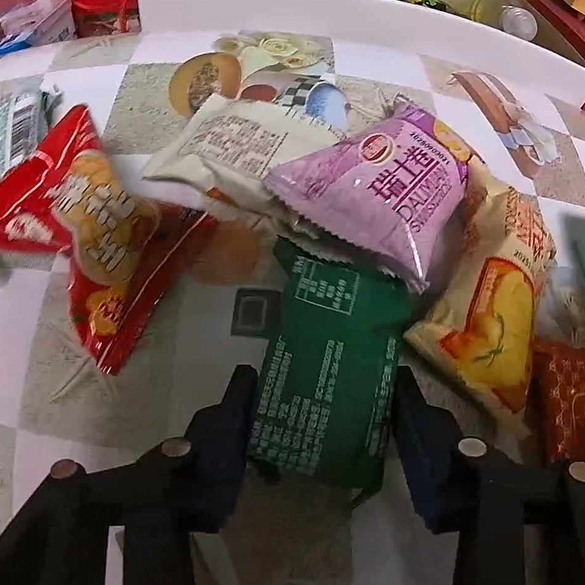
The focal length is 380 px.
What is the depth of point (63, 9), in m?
0.249
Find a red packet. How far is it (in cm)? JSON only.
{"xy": [64, 200], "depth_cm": 9.3}
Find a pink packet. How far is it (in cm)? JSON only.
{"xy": [384, 189], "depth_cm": 12.4}
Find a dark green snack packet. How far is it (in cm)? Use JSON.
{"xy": [329, 366], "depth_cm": 10.9}
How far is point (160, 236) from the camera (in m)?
0.129
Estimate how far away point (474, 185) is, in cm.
14.5
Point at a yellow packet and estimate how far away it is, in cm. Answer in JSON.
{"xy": [474, 333], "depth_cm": 10.8}
